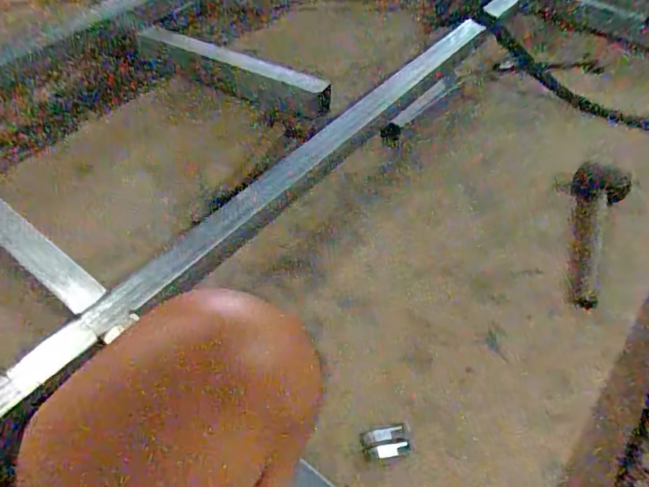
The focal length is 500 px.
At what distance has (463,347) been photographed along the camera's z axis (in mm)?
785

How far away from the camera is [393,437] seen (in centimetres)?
69.5

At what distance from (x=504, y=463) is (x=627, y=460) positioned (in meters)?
0.204

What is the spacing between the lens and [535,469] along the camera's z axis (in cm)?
69.2

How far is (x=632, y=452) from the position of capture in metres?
0.740

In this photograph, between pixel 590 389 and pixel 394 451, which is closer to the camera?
pixel 394 451

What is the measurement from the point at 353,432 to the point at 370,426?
0.087 feet

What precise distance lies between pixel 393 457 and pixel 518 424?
197 millimetres

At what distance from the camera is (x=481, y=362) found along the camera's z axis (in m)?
0.782

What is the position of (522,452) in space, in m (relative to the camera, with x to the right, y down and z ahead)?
(0.278, 0.294, 0.702)

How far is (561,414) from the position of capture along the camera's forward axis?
29.92 inches

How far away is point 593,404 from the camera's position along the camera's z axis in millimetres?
772

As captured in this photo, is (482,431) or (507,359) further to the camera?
(507,359)

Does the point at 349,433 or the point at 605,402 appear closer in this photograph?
the point at 349,433

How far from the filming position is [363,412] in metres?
0.706

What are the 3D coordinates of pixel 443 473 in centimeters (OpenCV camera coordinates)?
(16.0, 31.0, 67.3)

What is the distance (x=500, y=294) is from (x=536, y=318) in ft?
0.234

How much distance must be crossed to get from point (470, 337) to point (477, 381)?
0.076m

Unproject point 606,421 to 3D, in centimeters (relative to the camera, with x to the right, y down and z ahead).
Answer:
(42.8, 27.0, 75.8)

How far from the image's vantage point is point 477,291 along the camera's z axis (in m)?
0.878

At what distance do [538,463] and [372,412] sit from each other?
240 mm
